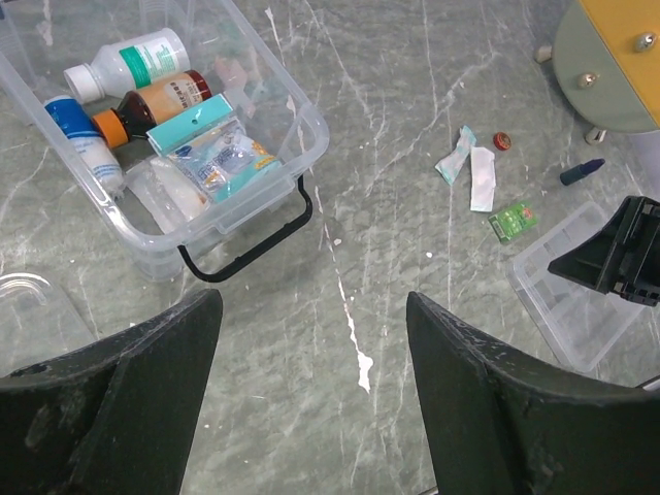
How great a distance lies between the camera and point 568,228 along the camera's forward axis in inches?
21.97

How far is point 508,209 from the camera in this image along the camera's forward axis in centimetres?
49.8

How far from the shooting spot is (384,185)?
462 millimetres

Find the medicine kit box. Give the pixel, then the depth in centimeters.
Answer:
(309,125), 30.2 centimeters

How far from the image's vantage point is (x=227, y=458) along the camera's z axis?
32.8 centimetres

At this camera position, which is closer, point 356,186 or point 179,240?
point 179,240

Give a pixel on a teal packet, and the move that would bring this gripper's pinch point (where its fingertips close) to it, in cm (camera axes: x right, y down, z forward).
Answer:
(211, 144), offset (-10.3, -11.1, 20.1)

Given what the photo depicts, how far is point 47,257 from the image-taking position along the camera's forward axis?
1.051 ft

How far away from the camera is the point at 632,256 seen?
39.1 cm

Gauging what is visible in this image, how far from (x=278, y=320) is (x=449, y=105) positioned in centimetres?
36.9

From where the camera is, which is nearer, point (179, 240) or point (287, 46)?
point (179, 240)

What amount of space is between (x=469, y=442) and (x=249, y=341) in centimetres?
29.8

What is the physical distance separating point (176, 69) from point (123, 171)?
10.5 centimetres

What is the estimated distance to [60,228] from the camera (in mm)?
329

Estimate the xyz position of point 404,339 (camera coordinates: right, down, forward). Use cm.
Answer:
(7.8, 9.2, 41.7)

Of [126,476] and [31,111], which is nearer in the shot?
[126,476]

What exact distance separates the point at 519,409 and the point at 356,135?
43.4cm

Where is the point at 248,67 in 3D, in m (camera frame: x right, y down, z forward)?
(-0.067, -0.150, 0.331)

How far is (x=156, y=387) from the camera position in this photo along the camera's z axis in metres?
0.095
